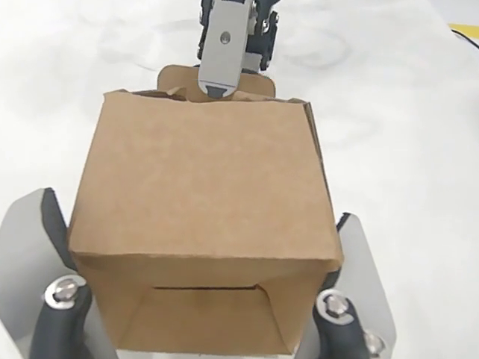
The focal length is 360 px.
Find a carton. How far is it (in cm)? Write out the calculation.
Pixel: (200, 182)
Opposite edges: (74, 205), (333, 217)
Size in pixels = √((333 − 74)² + (217 − 205)²) = 259 px
Actual size ≈ 7.9 cm
Distance = focal length × actual size ÷ size in pixels = 360 × 7.9 ÷ 259 = 11.0 cm
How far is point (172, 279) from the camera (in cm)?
10.9
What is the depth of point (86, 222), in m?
0.10
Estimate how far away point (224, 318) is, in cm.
13.0
